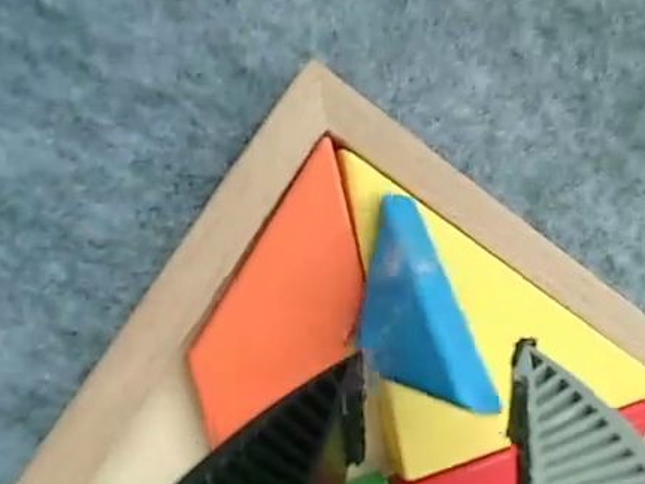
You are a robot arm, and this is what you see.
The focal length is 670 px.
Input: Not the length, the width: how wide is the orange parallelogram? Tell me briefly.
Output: Just about 0.025 m.
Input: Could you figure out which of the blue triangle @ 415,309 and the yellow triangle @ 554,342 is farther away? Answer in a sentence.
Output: The yellow triangle is further.
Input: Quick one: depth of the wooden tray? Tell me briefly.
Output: Maybe 0.119 m.
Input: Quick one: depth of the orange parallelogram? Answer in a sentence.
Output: I'd estimate 0.128 m.
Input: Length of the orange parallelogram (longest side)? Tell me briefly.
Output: 0.050 m, roughly.
